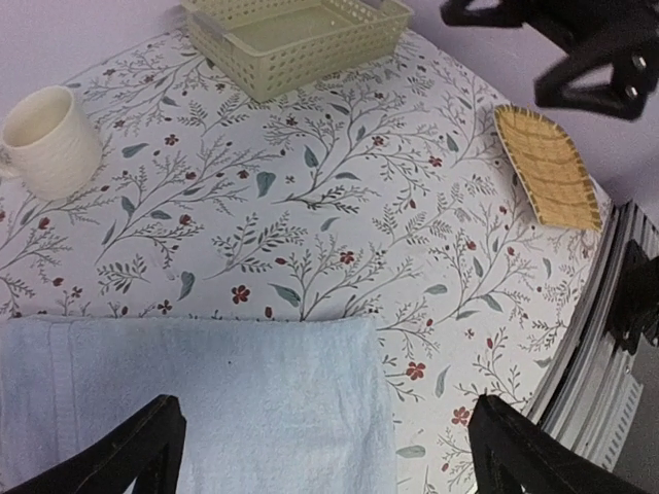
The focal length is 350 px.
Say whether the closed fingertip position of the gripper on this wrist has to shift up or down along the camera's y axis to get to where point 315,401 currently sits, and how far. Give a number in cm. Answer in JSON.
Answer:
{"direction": "down", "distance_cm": 7.8}

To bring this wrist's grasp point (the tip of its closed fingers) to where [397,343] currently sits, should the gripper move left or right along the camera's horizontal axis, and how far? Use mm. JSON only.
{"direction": "right", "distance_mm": 64}

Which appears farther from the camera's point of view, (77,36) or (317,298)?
(77,36)

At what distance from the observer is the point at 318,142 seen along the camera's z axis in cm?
39.1

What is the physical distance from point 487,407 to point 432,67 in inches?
22.23

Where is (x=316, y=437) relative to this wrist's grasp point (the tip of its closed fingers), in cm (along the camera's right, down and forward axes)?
(-0.8, 10.5, 15.8)

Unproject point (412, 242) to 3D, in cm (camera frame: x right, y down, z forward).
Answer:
(8.8, 0.0, 35.0)

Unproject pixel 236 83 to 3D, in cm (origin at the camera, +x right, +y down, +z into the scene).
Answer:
(-11.7, -20.7, 41.7)

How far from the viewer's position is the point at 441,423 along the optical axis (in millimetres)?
271

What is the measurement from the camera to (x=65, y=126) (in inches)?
9.98

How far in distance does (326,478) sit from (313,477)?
0.036ft

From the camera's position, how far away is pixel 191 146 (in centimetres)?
36.1

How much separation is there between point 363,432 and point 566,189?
16.59 inches

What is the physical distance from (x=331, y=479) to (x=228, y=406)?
4.02 inches

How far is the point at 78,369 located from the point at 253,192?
239 millimetres

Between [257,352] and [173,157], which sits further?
[173,157]

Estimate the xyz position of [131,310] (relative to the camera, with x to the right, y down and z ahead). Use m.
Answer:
(-0.171, 0.060, 0.272)

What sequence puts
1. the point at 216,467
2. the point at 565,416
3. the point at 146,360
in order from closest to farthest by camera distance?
the point at 216,467, the point at 146,360, the point at 565,416

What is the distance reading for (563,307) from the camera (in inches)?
13.68

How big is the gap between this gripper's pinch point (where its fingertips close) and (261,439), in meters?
0.190

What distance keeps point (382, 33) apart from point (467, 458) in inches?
21.04

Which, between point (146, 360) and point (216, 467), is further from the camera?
point (146, 360)

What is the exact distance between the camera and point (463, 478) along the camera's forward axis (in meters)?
0.249

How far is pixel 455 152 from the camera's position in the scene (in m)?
0.426

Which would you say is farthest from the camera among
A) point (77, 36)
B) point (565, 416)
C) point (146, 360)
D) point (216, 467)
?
point (77, 36)

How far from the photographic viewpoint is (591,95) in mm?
135

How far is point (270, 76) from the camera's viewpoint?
1.225 feet
